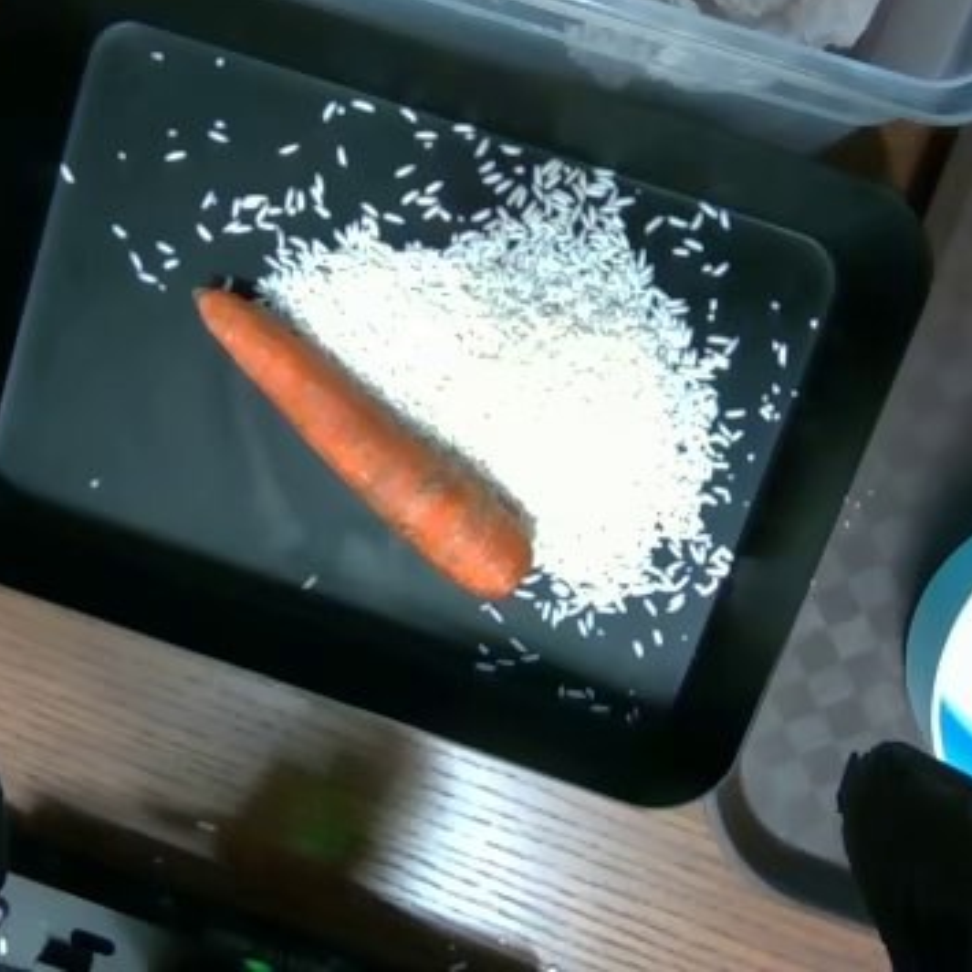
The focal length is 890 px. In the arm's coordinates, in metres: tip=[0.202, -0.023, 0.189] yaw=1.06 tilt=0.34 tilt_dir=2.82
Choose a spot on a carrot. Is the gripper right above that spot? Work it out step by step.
Carrot: at (431, 502)
Where the gripper would land: (453, 526)
Offset right in the image: about -0.008 m
Offset up in the image: about 0.007 m
Image right, in the arm's axes = (cos(yaw), sin(yaw)) = (cos(1.06), sin(1.06)) = (0.489, 0.872)
Image up, in the arm's axes = (-sin(yaw), cos(yaw)) = (-0.872, 0.489)
Move = offset right * image right + offset up * image up = -0.008 * (0.489, 0.872) + 0.007 * (-0.872, 0.489) = (-0.010, -0.004) m
Target = tip + move = (0.202, -0.023) + (-0.010, -0.004) = (0.192, -0.027) m
Length of the move = sqrt((-0.010)^2 + (-0.004)^2) = 0.011 m
Lined up (within 0.02 m)? 0.011 < 0.02, so yes
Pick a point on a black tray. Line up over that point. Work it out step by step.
Black tray: at (121, 395)
Where the gripper would land: (453, 526)
Offset right in the image: about -0.113 m
Offset up in the image: about 0.038 m
Image right, in the arm's axes = (cos(yaw), sin(yaw)) = (cos(1.06), sin(1.06)) = (0.489, 0.872)
Image up, in the arm's axes = (-sin(yaw), cos(yaw)) = (-0.872, 0.489)
Move = offset right * image right + offset up * image up = -0.113 * (0.489, 0.872) + 0.038 * (-0.872, 0.489) = (-0.088, -0.080) m
Target = tip + move = (0.202, -0.023) + (-0.088, -0.080) = (0.114, -0.103) m
Length of the move = sqrt((-0.088)^2 + (-0.080)^2) = 0.119 m
Lined up before the move (within 0.02 m)? 0.119 >= 0.02, so no
